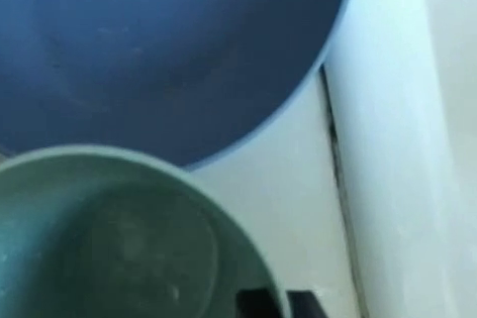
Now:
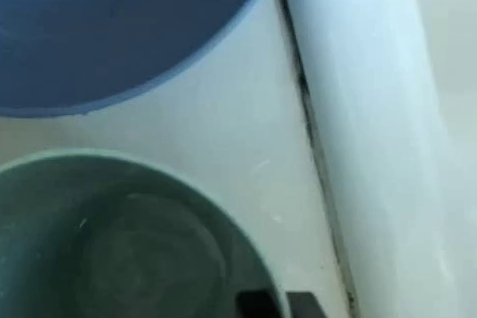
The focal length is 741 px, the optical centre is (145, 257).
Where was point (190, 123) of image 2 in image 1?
[233, 161]
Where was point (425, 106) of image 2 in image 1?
[438, 159]
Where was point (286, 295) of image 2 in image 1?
on the gripper
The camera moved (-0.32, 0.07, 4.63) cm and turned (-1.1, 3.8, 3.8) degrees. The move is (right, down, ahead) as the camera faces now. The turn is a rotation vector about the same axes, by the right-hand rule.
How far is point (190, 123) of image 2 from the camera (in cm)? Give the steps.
Match in image 1: (233, 161)
Lens distortion: small
Without the rotation = (233, 161) rotated by (1.1, -3.8, -3.8) degrees = (177, 143)
Parallax in y = 143 − 123 = 20 px
Pixels from centre = 143 − 257 = -114 px
Depth = (focal length × move down − pixels from centre × move ahead) / parallax = (741 × 0.07 − (-114) × 4.63) / 20 = (51.87 − (-527.82)) / 20 = 579.69 / 20 = 29.0 cm
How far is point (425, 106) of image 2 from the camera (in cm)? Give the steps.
Match in image 1: (438, 159)
Lens distortion: small
Without the rotation = (438, 159) rotated by (1.1, -3.8, -3.8) degrees = (376, 130)
Parallax in x = 376 − 425 = -49 px
Pixels from centre = 376 − 145 = 231 px
Depth = (focal length × move right − pixels from centre × move ahead) / parallax = (741 × (-0.32) − 231 × 4.63) / (-49) = (-237.12 − 1069.53) / (-49) = -1306.65 / (-49) = 26.7 cm
